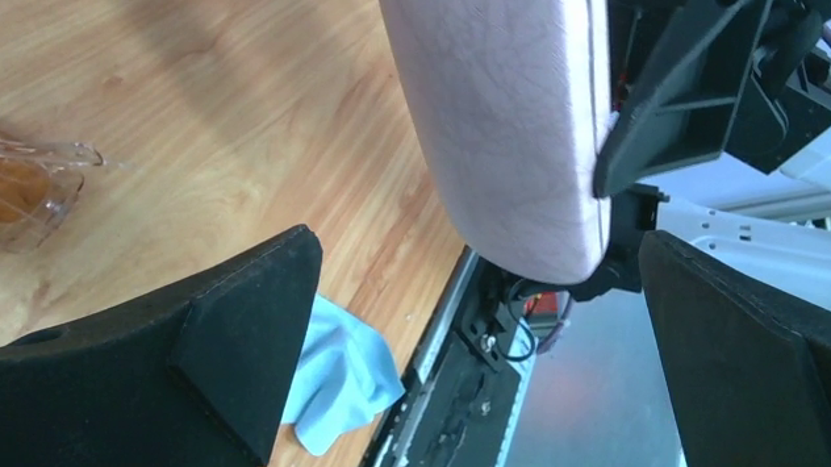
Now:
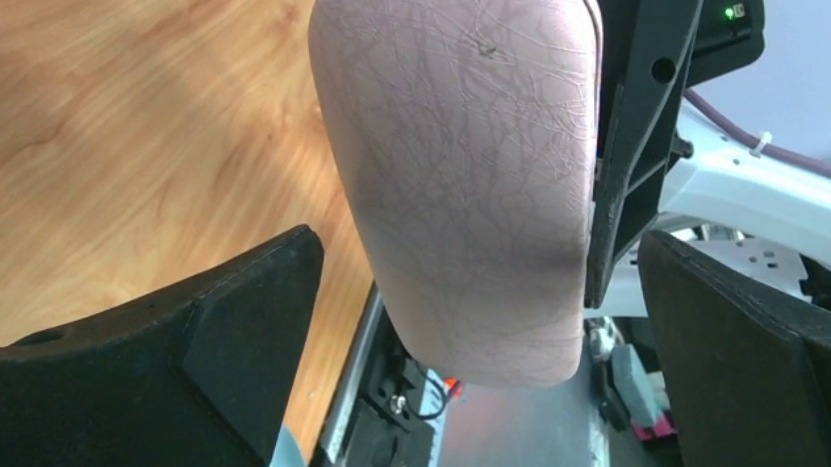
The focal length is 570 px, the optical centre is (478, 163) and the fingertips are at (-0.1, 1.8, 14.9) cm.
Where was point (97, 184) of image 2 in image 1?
[241, 95]
